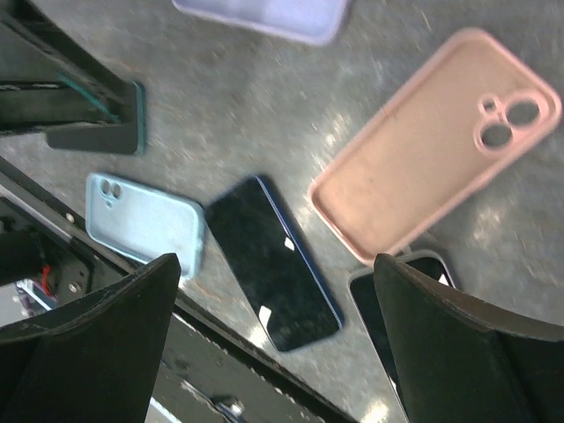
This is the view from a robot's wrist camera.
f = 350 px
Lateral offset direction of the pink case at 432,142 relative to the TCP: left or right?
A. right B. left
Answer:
A.
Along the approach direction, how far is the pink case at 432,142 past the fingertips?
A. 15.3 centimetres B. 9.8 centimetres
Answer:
B.
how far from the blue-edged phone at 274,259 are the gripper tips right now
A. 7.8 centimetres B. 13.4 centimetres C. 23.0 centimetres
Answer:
B.
